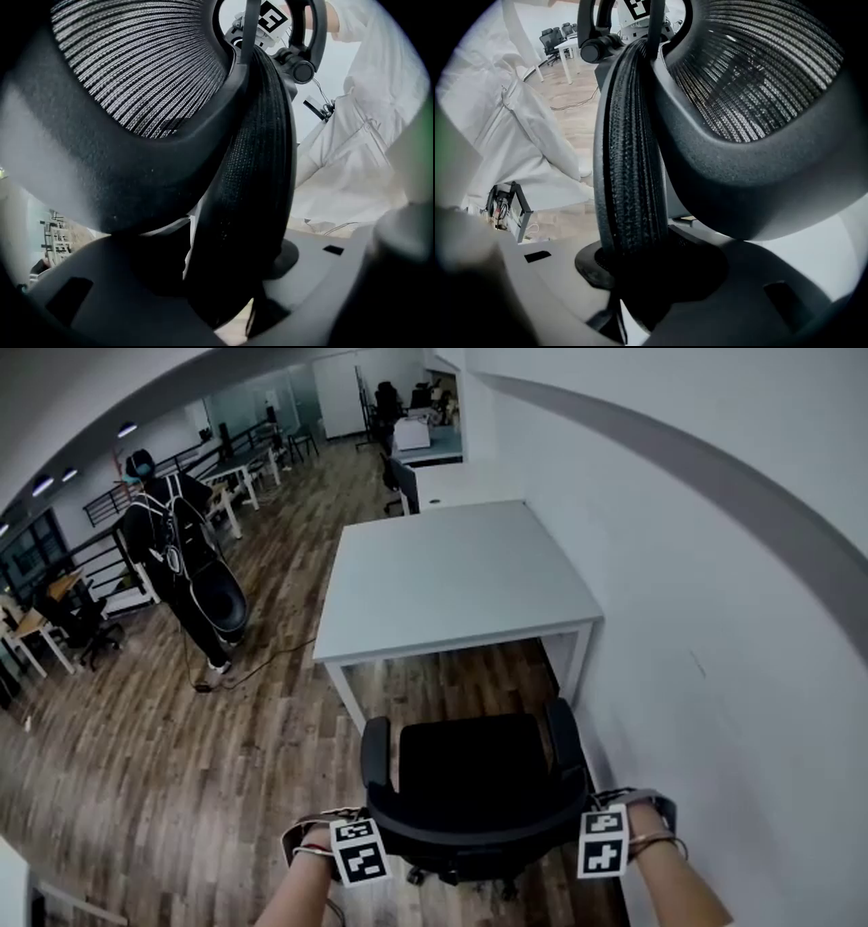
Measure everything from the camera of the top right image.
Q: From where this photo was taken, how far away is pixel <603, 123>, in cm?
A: That's 9.0 centimeters.
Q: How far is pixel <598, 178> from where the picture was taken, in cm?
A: 8.5 centimeters, roughly.
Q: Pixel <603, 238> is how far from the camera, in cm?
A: It's about 8.0 centimeters away.
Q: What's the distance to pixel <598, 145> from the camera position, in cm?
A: About 8.9 centimeters.
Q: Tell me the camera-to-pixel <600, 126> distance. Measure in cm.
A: The depth is 9.0 centimeters.
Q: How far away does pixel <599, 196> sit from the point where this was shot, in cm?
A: 8.3 centimeters from the camera.
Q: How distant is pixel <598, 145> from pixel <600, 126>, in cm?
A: Close to 2.0 centimeters.
